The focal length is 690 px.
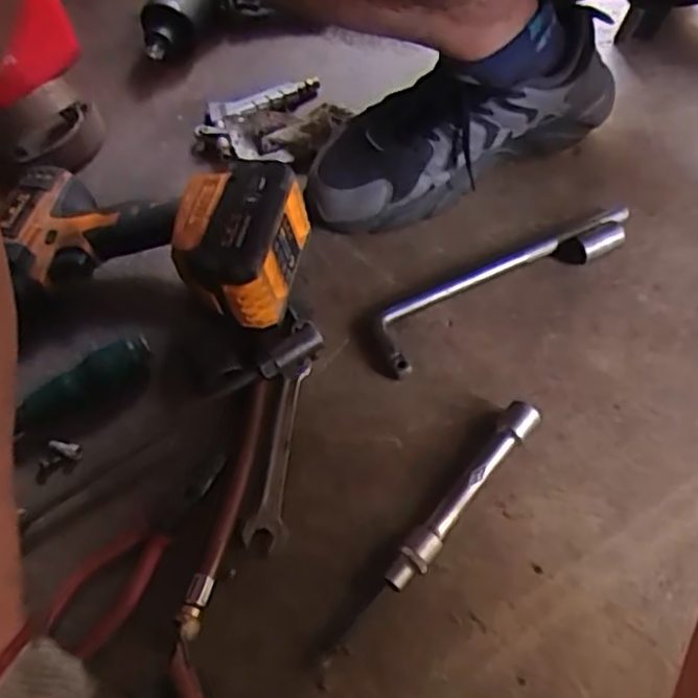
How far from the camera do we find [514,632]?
1.307 feet

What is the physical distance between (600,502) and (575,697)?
119mm

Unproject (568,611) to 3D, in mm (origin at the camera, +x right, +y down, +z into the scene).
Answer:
(129, 154, 403)

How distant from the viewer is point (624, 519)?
1.421ft

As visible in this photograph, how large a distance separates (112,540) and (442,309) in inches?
11.18

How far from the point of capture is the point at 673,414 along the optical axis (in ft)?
1.539

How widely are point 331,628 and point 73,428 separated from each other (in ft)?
0.720

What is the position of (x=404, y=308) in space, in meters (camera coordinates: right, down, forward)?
(0.042, -0.030, 0.519)

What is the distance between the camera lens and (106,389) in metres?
0.483

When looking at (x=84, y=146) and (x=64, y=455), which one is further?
(x=84, y=146)

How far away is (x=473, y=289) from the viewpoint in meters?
0.539

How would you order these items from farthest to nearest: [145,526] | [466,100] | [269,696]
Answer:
[466,100], [145,526], [269,696]

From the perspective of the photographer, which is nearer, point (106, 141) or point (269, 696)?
point (269, 696)

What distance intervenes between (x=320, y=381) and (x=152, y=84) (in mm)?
413

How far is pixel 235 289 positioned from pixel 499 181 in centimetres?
27.2

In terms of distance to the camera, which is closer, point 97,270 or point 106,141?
point 97,270

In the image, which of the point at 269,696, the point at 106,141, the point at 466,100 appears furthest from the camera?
the point at 106,141

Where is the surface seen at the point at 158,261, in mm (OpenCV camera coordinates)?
(-160, -73, 579)

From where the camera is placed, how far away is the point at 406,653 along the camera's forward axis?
0.395 metres

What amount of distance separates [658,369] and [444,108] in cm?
25.3

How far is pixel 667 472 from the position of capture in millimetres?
453

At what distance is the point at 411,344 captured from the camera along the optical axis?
51.1 centimetres

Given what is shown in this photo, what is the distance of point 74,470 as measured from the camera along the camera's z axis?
1.537 feet
